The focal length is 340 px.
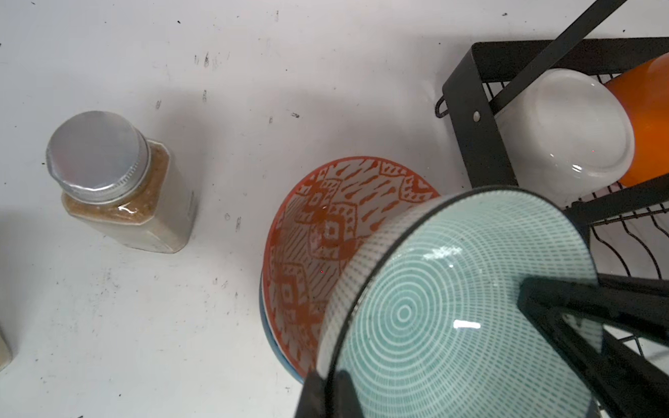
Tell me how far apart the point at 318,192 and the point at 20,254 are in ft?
0.74

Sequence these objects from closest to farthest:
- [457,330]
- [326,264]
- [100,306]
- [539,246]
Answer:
1. [539,246]
2. [457,330]
3. [326,264]
4. [100,306]

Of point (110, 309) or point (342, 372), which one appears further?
point (110, 309)

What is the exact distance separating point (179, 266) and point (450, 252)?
0.671 ft

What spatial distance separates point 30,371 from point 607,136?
452 mm

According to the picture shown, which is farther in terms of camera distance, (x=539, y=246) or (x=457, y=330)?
(x=457, y=330)

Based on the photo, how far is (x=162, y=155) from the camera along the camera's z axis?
0.20 meters

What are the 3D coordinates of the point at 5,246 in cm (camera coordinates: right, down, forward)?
(-23.8, 2.5, 24.1)

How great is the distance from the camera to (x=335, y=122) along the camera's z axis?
0.32 metres

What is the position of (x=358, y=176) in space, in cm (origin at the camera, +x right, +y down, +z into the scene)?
(1.4, -1.8, 19.6)

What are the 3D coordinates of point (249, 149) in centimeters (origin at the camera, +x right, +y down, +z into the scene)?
(-7.5, -5.0, 29.8)

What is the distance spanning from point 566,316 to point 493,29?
0.37 metres

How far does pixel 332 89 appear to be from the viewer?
33.2 centimetres

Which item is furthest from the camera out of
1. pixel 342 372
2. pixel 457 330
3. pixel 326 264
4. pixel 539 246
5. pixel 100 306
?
pixel 100 306

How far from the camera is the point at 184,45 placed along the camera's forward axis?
1.031 feet

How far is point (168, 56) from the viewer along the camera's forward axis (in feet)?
1.01

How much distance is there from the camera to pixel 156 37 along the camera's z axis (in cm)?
31.1

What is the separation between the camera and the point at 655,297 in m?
0.12

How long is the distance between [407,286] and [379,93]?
23.9 centimetres

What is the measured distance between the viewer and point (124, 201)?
0.571 feet

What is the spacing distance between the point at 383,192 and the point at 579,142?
0.18 metres

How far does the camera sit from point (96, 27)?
30.2 cm

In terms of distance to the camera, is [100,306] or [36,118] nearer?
[100,306]
